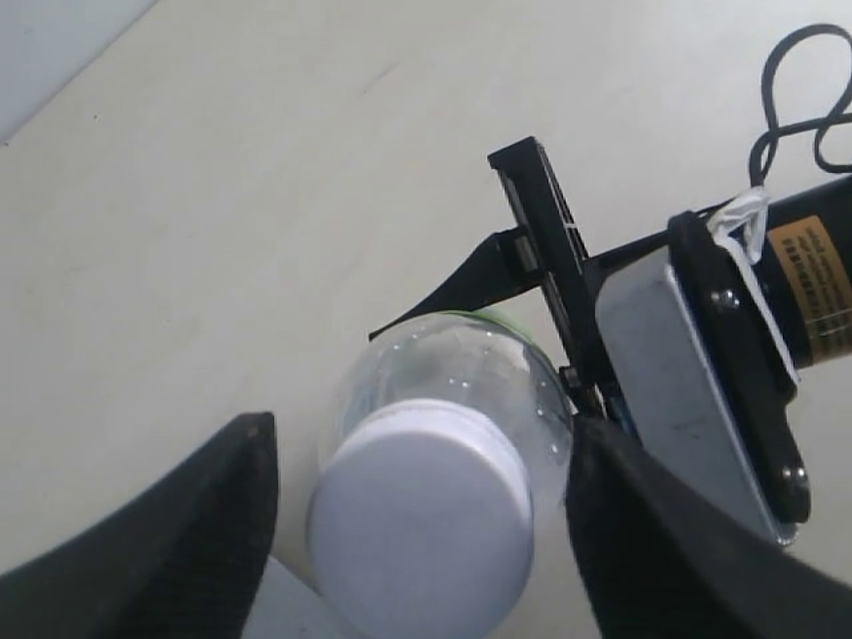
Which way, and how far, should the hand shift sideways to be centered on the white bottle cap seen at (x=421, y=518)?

2 millimetres left

